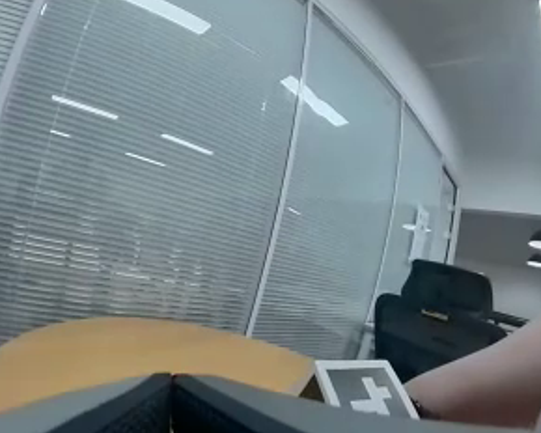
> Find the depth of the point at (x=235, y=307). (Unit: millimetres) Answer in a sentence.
Measured from the camera, the point at (x=235, y=307) is 1153 millimetres away.
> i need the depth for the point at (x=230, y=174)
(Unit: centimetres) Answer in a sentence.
The point at (x=230, y=174) appears at a camera distance of 109.2 centimetres.
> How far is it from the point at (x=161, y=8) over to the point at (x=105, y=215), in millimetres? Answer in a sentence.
Going straight from the point at (x=161, y=8) to the point at (x=105, y=215) covers 795 millimetres.
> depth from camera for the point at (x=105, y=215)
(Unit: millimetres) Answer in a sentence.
In camera coordinates, the point at (x=105, y=215) has a depth of 770 millimetres.
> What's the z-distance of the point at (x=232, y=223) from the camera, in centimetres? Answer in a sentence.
Looking through the camera, the point at (x=232, y=223) is about 111.0 centimetres away.
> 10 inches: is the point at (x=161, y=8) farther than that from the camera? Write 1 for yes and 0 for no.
1
